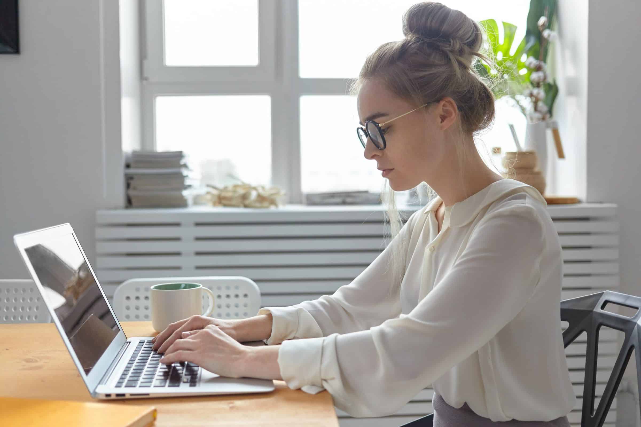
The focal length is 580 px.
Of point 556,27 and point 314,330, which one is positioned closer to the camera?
point 314,330

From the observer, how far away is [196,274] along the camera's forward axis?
6.70 feet

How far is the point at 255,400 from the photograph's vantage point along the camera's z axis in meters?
0.77

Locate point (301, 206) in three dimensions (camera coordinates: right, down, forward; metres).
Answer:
(-0.08, -0.03, 2.28)

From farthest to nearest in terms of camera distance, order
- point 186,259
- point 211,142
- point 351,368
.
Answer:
point 211,142, point 186,259, point 351,368

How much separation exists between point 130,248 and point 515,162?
4.26 ft

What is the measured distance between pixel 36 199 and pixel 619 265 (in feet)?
7.05

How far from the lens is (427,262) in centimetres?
106

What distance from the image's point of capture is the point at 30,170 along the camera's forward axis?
206 centimetres

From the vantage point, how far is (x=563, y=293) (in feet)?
6.76

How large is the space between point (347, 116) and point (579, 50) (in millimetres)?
920

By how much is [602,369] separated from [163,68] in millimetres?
2057

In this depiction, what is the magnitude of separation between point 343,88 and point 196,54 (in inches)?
24.3

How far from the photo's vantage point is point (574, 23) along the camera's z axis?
2.22 m

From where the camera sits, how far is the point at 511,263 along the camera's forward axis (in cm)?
85

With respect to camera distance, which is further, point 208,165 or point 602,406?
point 208,165

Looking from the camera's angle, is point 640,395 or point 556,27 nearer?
point 640,395

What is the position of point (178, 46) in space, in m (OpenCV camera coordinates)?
(-0.58, -0.69, 2.37)

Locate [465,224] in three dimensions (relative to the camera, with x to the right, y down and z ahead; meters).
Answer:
(0.25, 0.02, 1.01)

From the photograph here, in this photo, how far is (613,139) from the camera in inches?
84.0

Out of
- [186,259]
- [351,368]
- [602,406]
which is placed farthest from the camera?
[186,259]

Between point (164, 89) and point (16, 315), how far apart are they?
117 centimetres

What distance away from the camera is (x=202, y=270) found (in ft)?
6.72
